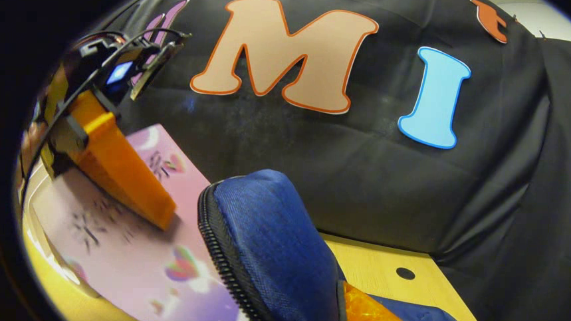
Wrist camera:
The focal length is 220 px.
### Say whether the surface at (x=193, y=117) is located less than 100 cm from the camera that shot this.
Yep.

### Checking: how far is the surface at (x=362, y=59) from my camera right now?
Approx. 40.6 cm.

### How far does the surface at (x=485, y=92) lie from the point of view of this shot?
Approx. 36.0 cm.

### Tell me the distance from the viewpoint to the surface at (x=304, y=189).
Approx. 48.3 cm.

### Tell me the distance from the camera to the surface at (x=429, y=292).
Approx. 29.0 cm.

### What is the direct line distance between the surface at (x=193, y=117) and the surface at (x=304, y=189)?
Approx. 33.7 cm.

